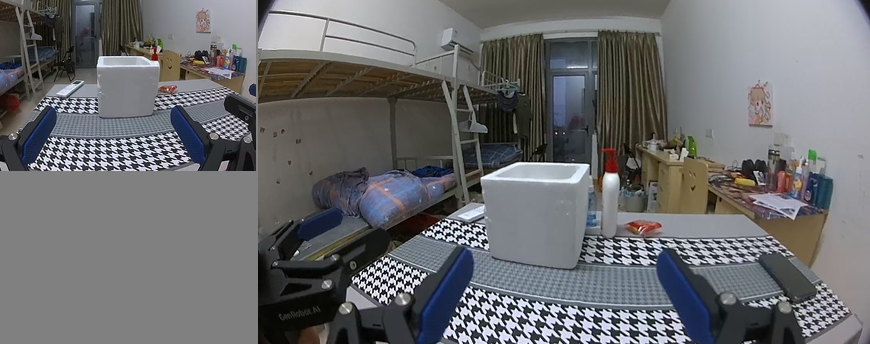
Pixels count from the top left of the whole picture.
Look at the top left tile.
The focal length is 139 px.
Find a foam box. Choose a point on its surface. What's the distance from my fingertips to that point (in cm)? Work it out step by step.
Where the fingertips would meet: pixel (112, 102), depth ≈ 13.1 cm
Foam box: pixel (127, 87), depth ≈ 37.8 cm
Forward = object depth - fingertip depth = 37.8 - 13.1 = 24.7 cm
Right of the fingertips ≈ 3.9 cm
Down from the fingertips ≈ 2.4 cm
Distance = sqrt(forward^2 + right^2 + down^2) = sqrt(24.7^2 + 3.9^2 + 2.4^2) = 25.1 cm
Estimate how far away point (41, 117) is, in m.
0.09
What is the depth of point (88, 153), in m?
0.25
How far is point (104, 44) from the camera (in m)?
3.92
